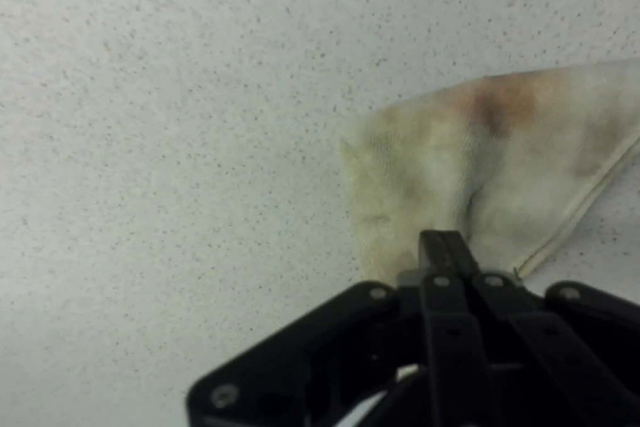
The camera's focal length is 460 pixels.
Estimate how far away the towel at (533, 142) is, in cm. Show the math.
Physical span ≈ 11.8 cm
Edges: (525, 72), (547, 256)
Apparent span = √((547 − 525)² + (256 − 72)²) = 185 px
Depth = focal length × physical span / apparent span = 460 × 11.8 / 185 = 29.3 cm
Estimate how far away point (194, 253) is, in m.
0.325
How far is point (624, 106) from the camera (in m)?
0.256
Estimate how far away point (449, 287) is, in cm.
12.5
